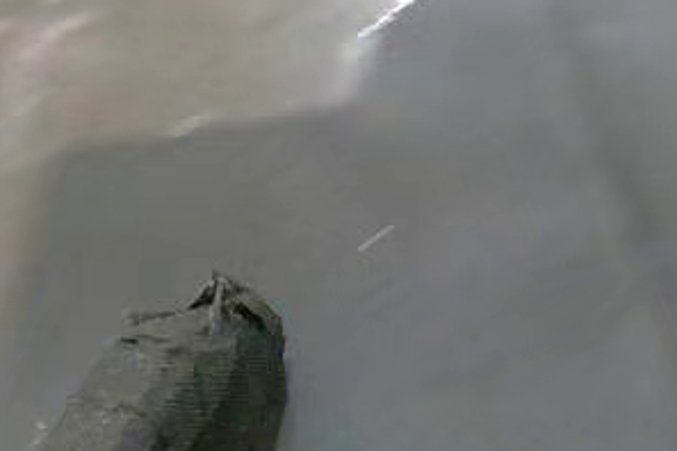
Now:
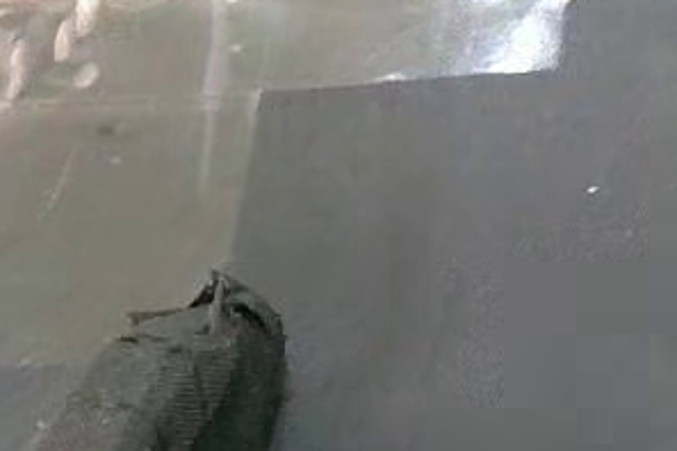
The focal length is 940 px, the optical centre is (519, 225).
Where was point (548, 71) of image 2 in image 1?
[352, 108]
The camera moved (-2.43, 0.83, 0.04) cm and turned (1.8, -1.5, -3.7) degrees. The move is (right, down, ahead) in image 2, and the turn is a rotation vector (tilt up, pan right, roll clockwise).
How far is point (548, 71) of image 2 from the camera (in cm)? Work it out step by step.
Same point in image 1: (352, 108)
Lens distortion: small
Without the rotation = (352, 108) rotated by (-1.8, 1.5, 3.7) degrees = (385, 129)
Disparity in x = 385 − 548 = -163 px
Pixels from centre = 385 − 519 = -134 px
Depth = (focal length × move right − pixels from centre × move ahead) ÷ disparity = (940 × (-2.43) − (-134) × 0.04) ÷ (-163) = (-2284.2 − (-5.36)) ÷ (-163) = -2278.84 ÷ (-163) = 14.0 cm
